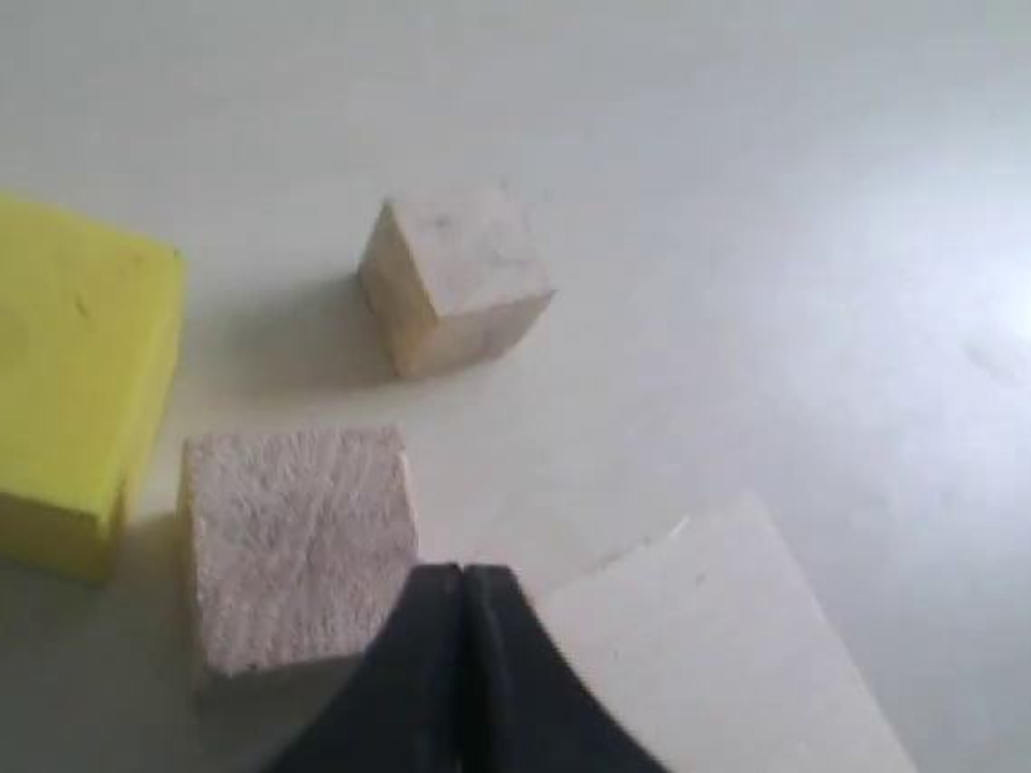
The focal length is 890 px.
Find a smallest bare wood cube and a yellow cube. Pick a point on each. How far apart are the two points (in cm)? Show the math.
Smallest bare wood cube: pixel (453, 279), depth ≈ 24.1 cm
Yellow cube: pixel (35, 315), depth ≈ 17.8 cm
Gap in the image plane ≈ 8.4 cm
Depth gap = 24.1 - 17.8 = 6.3 cm
Total distance = √(gap in the image plane² + depth gap²) = √(8.4² + 6.3²) = 10.5 cm
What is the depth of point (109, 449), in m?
0.174
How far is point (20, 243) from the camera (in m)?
0.182
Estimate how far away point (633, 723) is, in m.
0.170
